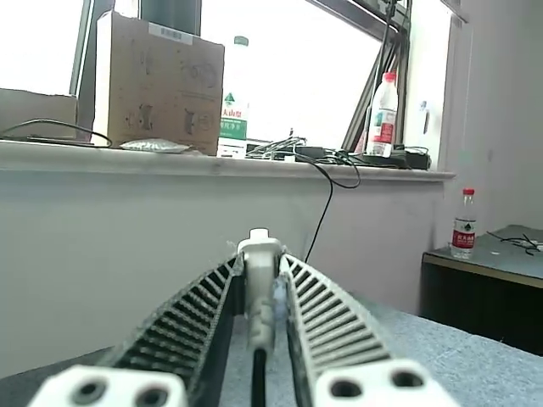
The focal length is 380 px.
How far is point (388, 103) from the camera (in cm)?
110.5
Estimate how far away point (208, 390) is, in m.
0.088
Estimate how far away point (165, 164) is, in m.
0.519
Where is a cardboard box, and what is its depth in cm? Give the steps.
Pixel: (159, 74)
Edges: (96, 77), (221, 88)
Apparent span = √((221 - 96)² + (88 - 77)²) = 125 px
Physical span ≈ 18.9 cm
Depth = focal length × physical span / apparent span = 380 × 18.9 / 125 = 57.5 cm
